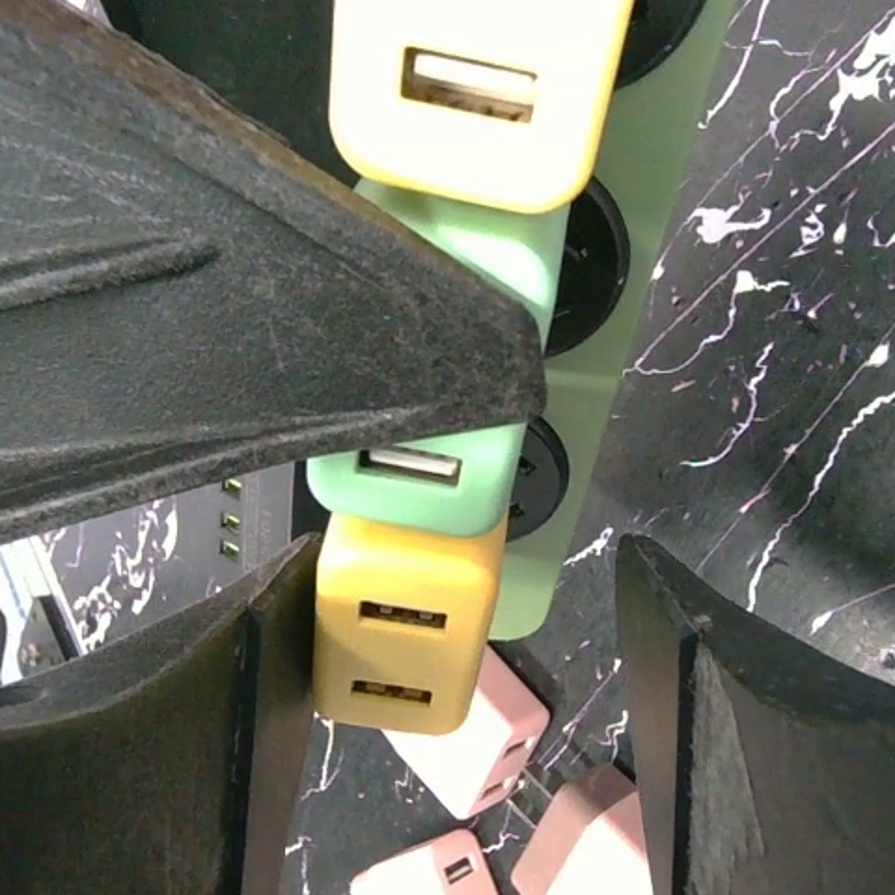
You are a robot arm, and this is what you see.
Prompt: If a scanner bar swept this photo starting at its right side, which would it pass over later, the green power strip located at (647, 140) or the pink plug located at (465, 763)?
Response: the pink plug

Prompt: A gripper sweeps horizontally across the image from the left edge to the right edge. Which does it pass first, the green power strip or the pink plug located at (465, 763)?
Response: the pink plug

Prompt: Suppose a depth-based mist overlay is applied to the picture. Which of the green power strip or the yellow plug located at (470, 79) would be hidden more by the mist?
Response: the green power strip

